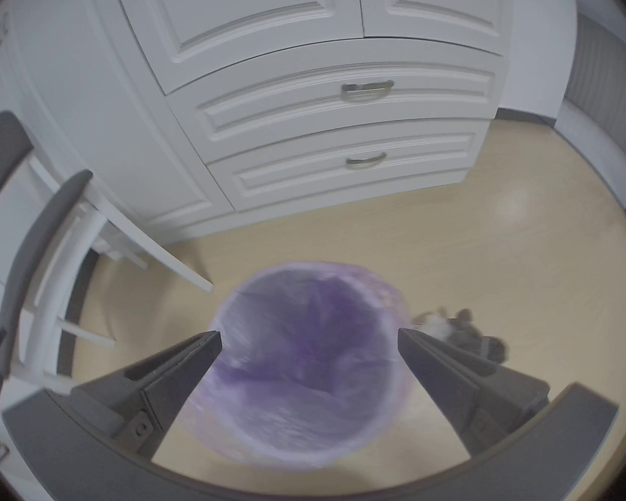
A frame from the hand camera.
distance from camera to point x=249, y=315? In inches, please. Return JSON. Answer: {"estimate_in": 9.6}
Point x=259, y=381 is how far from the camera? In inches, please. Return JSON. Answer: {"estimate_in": 7.8}
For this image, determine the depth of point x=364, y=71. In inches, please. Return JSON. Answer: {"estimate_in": 10.8}
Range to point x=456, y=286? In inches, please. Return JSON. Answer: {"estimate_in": 16.6}
